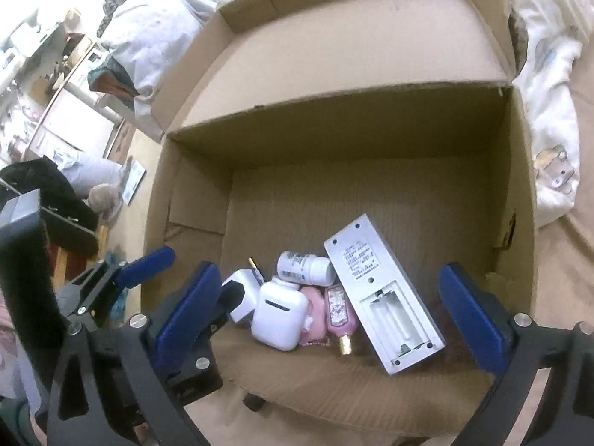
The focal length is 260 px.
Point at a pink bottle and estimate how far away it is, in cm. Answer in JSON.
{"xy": [341, 314], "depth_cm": 18.8}
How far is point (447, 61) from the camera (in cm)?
12.5
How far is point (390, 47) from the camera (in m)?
0.148
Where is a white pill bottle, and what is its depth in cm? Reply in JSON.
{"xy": [306, 268], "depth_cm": 20.9}
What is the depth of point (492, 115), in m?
0.133
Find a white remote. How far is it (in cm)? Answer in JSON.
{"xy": [384, 293], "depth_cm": 17.6}
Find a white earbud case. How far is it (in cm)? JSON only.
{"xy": [276, 314], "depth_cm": 18.9}
